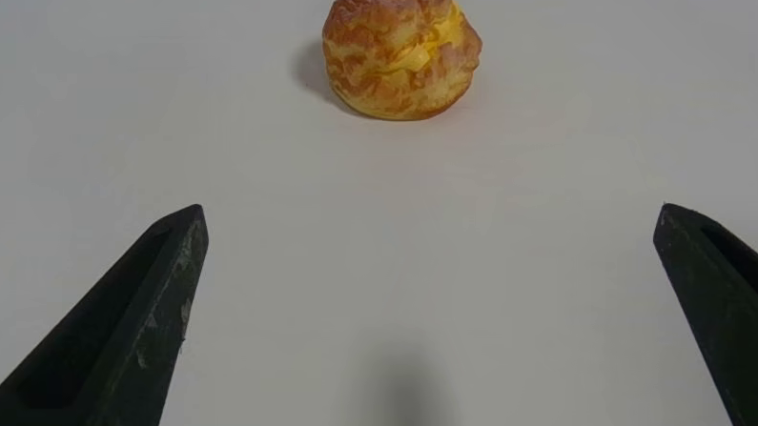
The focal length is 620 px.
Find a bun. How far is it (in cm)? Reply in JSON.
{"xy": [399, 41], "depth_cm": 27.6}
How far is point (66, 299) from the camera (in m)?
0.217
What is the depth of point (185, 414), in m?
0.191
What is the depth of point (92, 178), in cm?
26.2
